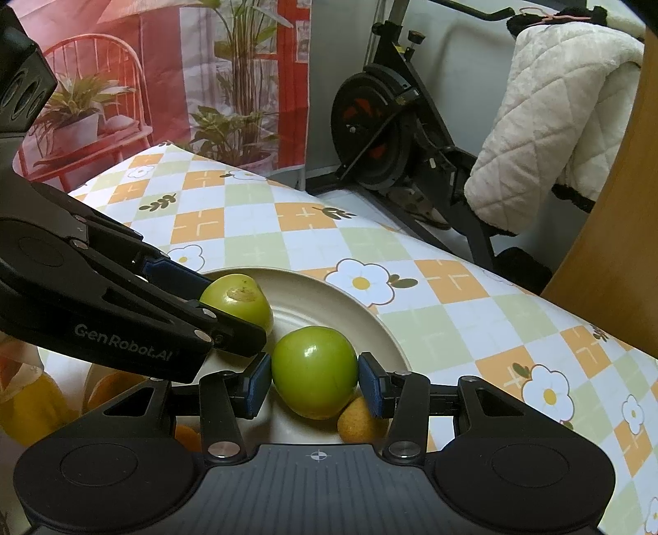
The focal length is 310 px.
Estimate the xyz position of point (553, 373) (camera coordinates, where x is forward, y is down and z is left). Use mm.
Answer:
(187, 70, -194)

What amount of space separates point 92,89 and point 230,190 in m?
0.659

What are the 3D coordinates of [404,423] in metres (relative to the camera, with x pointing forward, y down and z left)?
(0.067, 0.033, -0.021)

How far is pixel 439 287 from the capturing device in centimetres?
24.9

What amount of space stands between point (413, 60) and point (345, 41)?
0.306m

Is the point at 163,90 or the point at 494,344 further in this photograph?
the point at 163,90

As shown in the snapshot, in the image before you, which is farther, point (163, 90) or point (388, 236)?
point (163, 90)

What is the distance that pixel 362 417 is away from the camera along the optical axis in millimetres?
136

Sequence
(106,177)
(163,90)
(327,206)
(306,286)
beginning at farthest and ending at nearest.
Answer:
(163,90) > (106,177) > (327,206) > (306,286)

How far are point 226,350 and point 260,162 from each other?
3.105 feet

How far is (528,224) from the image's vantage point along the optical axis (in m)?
0.516

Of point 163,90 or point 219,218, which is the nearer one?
point 219,218

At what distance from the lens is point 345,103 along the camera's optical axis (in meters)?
1.079

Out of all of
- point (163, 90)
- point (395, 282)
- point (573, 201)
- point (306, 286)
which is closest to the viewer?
point (306, 286)

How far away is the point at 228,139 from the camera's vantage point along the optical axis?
85.3 cm

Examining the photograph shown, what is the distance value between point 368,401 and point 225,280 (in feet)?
0.347

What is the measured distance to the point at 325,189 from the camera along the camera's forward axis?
1282mm

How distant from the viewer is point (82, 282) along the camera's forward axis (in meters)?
0.072

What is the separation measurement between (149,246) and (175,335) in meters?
0.101

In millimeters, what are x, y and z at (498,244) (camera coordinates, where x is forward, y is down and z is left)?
(946, -155, -649)

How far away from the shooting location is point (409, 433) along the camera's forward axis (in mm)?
62

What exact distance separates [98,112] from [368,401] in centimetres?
92.7

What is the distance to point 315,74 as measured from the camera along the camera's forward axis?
1.058m
